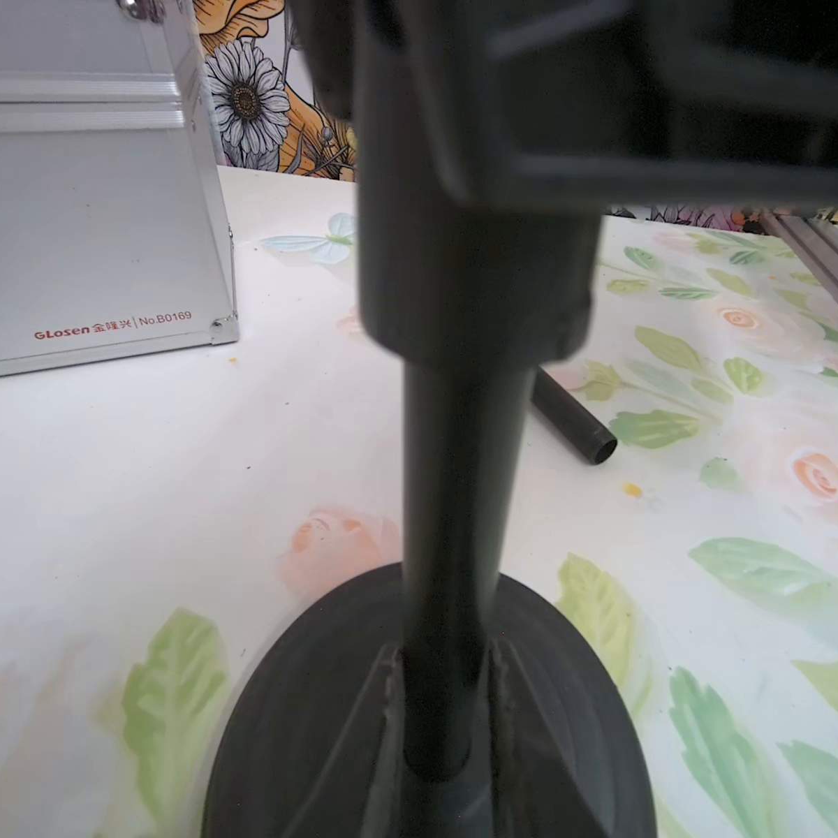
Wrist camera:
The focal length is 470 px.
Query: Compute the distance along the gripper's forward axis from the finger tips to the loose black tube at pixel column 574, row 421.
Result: 0.141m
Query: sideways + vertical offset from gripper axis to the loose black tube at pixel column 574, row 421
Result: 0.060m right, 0.023m down
